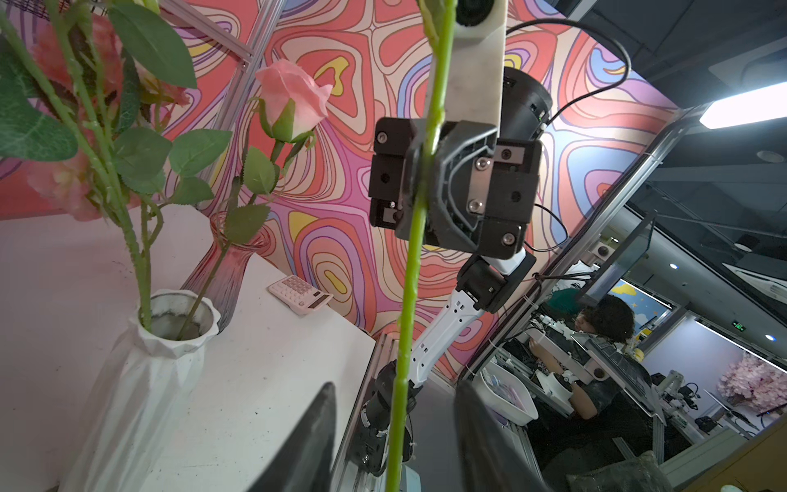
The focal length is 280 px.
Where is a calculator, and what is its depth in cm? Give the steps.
Position in the image: (304, 298)
Edge pixels: (274, 282), (320, 307)
Apparent size = √((320 − 274)² + (307 − 282)²) = 52 px
Real size ≈ 14.2 cm
Distance from the camera = focal length × real size ÷ apparent size = 280 × 14.2 ÷ 52 = 76.5 cm
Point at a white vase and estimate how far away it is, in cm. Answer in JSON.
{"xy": [135, 407], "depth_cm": 25.0}
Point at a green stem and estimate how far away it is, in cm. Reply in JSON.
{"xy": [441, 64], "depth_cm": 10.4}
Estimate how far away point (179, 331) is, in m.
0.287
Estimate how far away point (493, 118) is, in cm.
14.8
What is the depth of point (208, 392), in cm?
45.5
